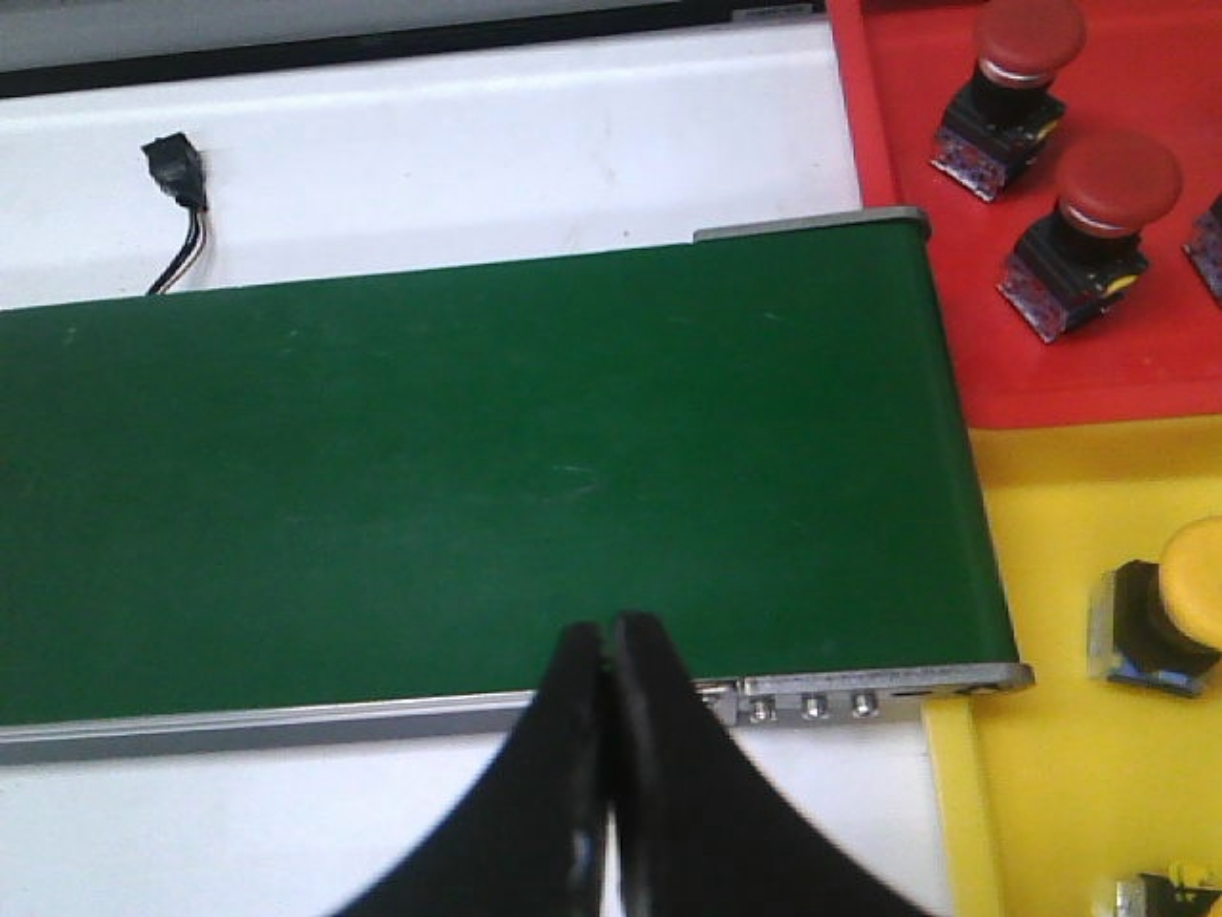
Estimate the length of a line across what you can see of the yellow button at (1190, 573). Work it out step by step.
Real size: about 3.1 cm
Opposite edges: (1190, 524), (1190, 637)
Apparent size = 637 - 524 = 113 px
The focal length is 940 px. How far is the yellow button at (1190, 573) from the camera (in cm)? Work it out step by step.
Distance = focal length * real size / apparent size = 940 * 3.1 / 113 = 25.8 cm
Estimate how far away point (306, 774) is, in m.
0.334
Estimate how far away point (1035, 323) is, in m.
0.368
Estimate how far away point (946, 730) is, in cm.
29.1
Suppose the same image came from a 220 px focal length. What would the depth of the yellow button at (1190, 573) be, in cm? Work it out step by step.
Distance = focal length * real size / apparent size = 220 * 3.1 / 113 = 6.0 cm
